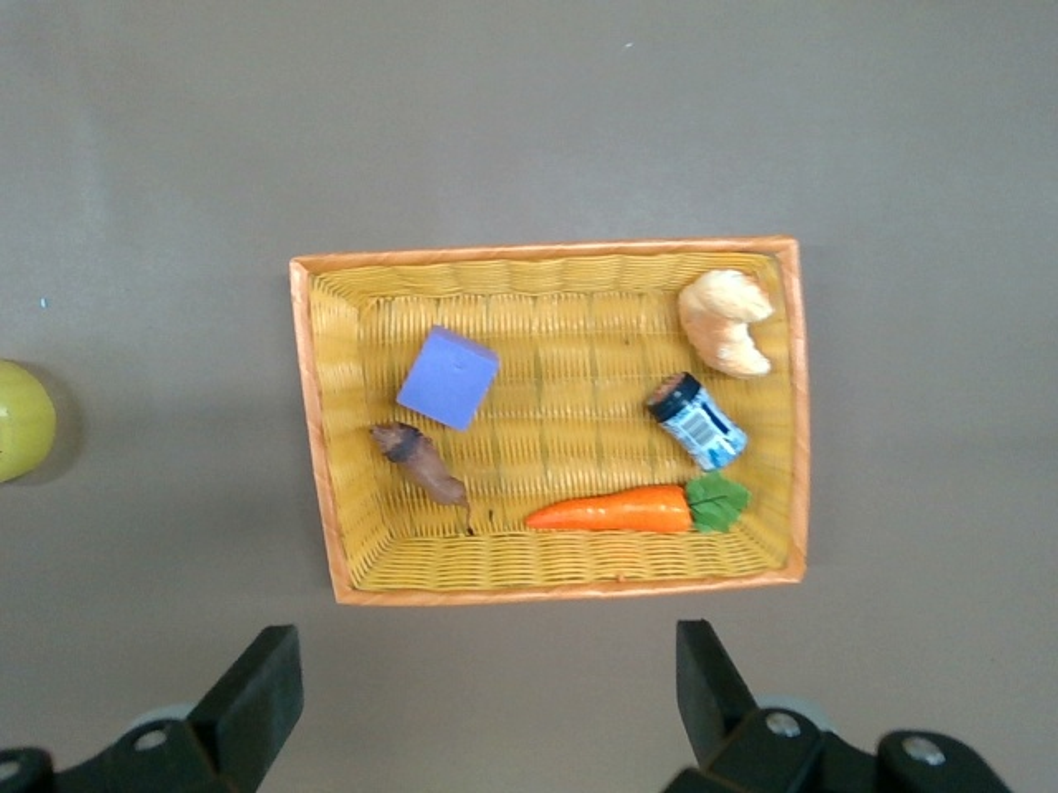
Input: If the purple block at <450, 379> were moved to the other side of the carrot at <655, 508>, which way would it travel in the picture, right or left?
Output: Right
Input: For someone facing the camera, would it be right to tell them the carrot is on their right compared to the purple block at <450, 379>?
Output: No
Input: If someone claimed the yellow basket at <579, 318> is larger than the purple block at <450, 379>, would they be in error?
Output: No
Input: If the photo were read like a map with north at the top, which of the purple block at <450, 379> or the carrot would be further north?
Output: The purple block
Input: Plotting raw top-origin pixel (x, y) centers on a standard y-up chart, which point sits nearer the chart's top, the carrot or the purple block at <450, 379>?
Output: The carrot
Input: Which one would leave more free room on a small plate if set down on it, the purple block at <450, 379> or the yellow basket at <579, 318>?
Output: The purple block
